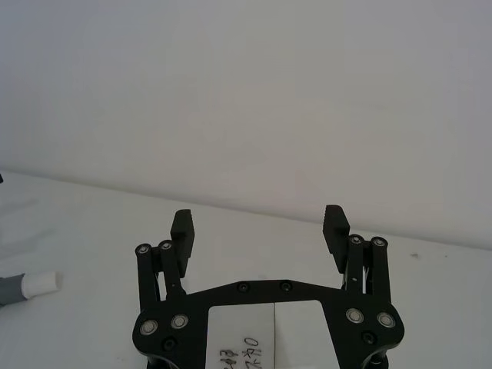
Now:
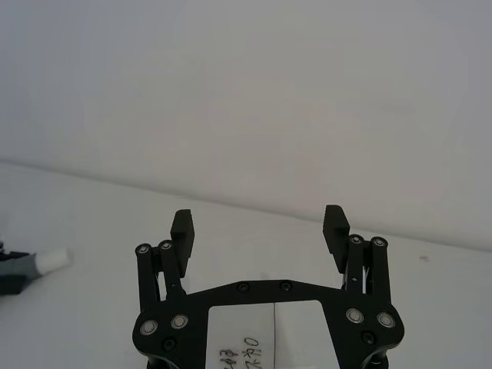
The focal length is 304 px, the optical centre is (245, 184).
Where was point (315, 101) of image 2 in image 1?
[311, 102]
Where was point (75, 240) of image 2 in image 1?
[72, 244]
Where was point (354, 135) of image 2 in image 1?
[350, 136]
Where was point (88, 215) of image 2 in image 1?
[84, 219]
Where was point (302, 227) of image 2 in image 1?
[300, 228]
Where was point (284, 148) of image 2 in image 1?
[280, 149]
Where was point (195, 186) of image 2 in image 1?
[192, 188]
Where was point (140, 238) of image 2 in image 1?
[137, 241]
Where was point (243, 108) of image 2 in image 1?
[239, 109]
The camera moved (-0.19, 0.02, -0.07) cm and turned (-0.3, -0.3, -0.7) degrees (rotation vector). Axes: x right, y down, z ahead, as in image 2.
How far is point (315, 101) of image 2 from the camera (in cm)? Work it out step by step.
Same point in image 1: (311, 102)
Lens distortion: small
Corrected for the turn = (311, 102) rotated by (0.3, 0.3, 0.7) degrees = (314, 101)
Shift in x = 314 - 315 = -1 px, too small to triangulate
Depth ≈ 40.2 cm
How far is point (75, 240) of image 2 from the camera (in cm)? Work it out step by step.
Same point in image 1: (72, 244)
Lens distortion: small
Corrected for the turn = (72, 244) rotated by (0.3, 0.3, 0.7) degrees = (74, 240)
Shift in x = 74 - 75 = -1 px, too small to triangulate
Depth ≈ 42.3 cm
